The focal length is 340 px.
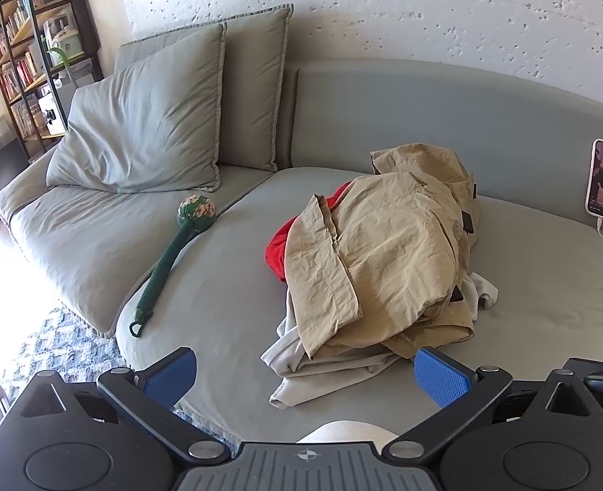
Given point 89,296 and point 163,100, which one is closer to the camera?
point 89,296

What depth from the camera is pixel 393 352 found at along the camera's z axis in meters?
0.375

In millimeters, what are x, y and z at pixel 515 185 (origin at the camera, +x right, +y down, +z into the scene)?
(479, -142, 651)

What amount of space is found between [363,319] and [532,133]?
61.4cm

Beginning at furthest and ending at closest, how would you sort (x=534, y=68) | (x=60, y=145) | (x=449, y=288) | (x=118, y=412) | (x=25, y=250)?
(x=60, y=145) > (x=25, y=250) > (x=534, y=68) > (x=449, y=288) > (x=118, y=412)

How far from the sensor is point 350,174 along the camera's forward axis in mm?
837

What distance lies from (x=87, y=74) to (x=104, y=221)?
1262 millimetres

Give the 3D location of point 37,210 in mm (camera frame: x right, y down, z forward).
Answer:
(-933, -136, 937)

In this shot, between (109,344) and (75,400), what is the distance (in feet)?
3.466

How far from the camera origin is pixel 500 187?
2.215 ft

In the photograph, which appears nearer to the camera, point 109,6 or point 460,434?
point 460,434

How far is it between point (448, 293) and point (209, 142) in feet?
2.503

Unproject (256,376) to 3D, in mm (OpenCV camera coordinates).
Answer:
(-54, 156, 386)

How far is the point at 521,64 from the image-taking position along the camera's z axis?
1.996 ft

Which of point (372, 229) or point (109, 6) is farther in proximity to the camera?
point (109, 6)

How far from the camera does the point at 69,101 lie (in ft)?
4.535

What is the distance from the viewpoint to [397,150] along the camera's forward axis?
1.742 feet

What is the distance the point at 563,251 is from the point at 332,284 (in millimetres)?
472

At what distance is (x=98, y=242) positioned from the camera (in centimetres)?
70.4

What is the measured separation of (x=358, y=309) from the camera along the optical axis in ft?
1.043

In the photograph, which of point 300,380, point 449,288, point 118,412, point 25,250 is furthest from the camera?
point 25,250

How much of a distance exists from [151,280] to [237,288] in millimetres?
159

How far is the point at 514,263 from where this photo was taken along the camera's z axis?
49.1cm
